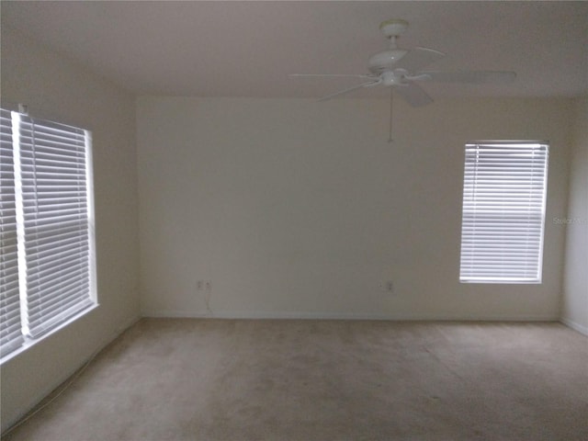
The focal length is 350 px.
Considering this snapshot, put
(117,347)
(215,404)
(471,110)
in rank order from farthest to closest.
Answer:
(471,110)
(117,347)
(215,404)

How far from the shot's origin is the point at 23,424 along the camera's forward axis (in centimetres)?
216

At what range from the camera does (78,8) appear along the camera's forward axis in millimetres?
1889

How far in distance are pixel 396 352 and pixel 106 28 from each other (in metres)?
3.32

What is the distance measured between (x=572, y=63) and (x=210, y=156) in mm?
3293

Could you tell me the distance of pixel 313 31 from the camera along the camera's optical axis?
2.12 m

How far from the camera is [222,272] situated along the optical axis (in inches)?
156

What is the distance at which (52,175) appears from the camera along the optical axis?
2.51 meters

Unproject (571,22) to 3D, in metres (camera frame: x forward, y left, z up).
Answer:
(1.99, -1.57, 1.12)

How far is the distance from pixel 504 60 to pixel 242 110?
2.45 metres

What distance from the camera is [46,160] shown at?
2.45 metres

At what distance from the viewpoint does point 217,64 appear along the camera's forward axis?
2736 millimetres

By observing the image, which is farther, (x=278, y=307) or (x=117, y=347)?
(x=278, y=307)

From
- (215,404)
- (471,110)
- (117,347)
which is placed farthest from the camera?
(471,110)

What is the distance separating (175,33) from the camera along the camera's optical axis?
2172 millimetres

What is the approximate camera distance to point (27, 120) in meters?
2.25

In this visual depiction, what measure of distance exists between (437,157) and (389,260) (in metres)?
1.25

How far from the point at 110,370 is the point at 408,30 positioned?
3253 mm

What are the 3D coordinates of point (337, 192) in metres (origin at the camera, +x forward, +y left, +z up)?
(3.89, -0.48, 0.31)

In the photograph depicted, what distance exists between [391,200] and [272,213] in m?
1.33

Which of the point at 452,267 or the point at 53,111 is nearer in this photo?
the point at 53,111

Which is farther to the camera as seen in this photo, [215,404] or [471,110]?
[471,110]

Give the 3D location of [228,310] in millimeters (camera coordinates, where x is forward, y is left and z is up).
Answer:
(3982, 746, -1017)
